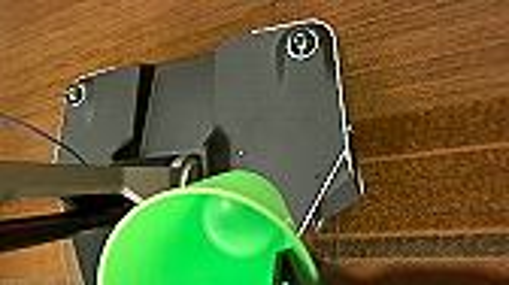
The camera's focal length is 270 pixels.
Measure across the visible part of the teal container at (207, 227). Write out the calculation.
Real size ≈ 7.9 cm
Edge pixels: (116, 227), (292, 227)
Size in the image = 292 - 116 = 176 px
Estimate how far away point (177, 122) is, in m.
0.576
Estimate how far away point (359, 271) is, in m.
0.692
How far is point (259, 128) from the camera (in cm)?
47.1
